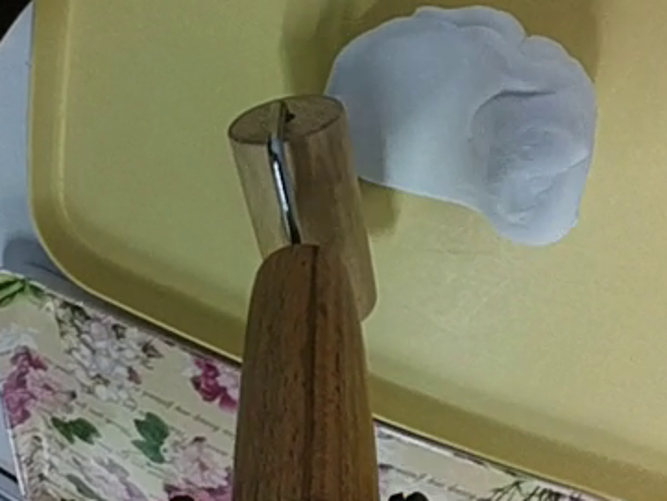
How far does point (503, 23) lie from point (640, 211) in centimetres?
7.3

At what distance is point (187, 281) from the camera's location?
24.2cm

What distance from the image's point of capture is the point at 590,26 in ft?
0.51

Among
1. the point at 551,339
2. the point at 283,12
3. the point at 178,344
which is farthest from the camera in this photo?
the point at 178,344

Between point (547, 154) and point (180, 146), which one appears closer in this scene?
point (547, 154)

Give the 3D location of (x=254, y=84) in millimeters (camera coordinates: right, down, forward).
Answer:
(-25, -52, 194)

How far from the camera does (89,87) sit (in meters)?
0.21

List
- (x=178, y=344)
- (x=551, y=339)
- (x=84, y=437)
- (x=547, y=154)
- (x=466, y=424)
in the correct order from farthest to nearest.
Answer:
1. (x=84, y=437)
2. (x=178, y=344)
3. (x=466, y=424)
4. (x=551, y=339)
5. (x=547, y=154)

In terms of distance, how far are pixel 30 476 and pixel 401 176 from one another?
32.0 centimetres

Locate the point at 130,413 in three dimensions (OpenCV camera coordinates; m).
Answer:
(-0.097, 0.080, 0.292)

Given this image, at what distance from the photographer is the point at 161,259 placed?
0.789 feet

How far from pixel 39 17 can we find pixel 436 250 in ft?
0.53

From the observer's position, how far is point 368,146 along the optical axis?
0.557ft

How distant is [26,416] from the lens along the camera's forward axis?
32.5 centimetres

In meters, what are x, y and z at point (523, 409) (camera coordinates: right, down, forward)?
(0.070, 0.059, 0.223)

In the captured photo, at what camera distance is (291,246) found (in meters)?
0.14

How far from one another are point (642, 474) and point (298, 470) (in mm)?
187

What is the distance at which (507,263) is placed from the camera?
19.8 cm

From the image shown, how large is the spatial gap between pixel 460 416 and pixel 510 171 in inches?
4.58

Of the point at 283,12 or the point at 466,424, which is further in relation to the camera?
the point at 466,424

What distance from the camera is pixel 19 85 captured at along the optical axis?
22.4cm

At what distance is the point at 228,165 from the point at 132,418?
0.497ft

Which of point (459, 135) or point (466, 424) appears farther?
point (466, 424)
